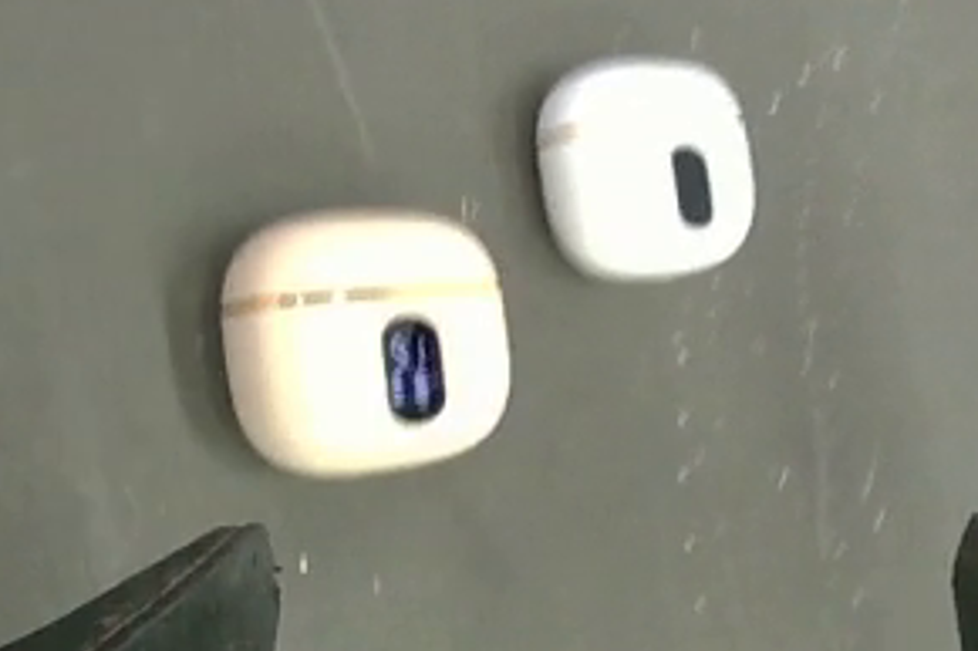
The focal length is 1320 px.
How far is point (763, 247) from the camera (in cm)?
33.0
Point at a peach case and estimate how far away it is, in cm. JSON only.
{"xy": [369, 338], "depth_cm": 22.1}
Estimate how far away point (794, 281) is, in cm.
33.6
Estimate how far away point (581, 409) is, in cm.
28.4
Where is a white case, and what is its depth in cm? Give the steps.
Location: (649, 170)
Edges: (645, 59), (645, 281)
Apparent span = 281 - 59 = 222 px
Real span ≈ 4.7 cm
Distance = focal length · real span / apparent span = 1320 · 4.7 / 222 = 27.9 cm
